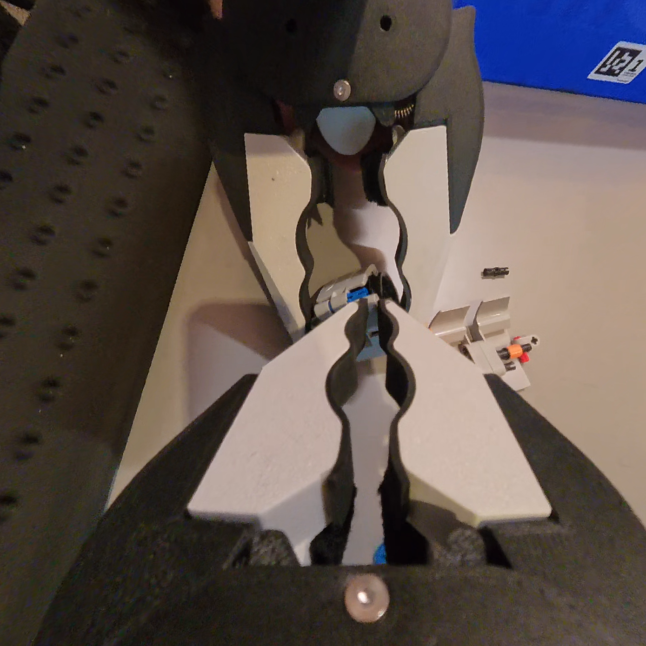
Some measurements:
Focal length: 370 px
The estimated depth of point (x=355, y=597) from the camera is 5 centimetres.
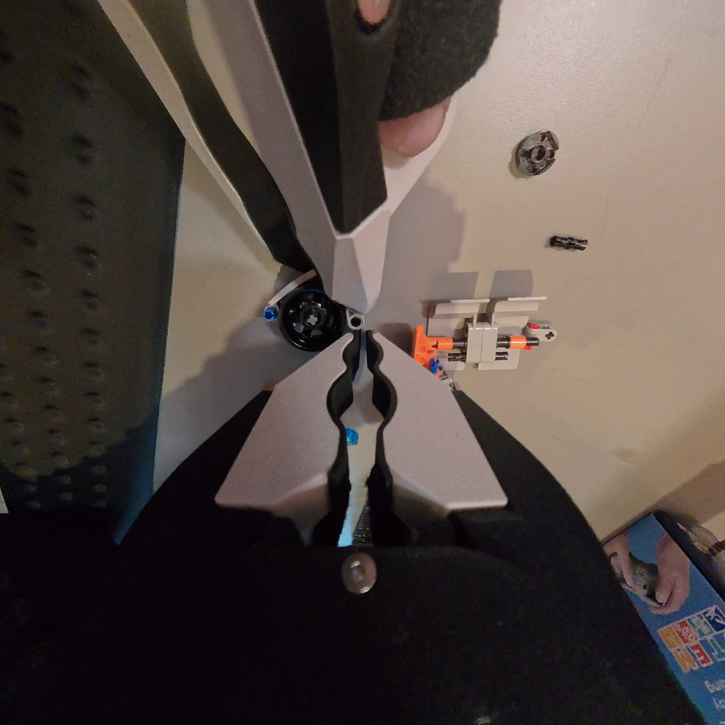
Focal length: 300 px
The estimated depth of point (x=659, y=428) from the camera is 21 centimetres.
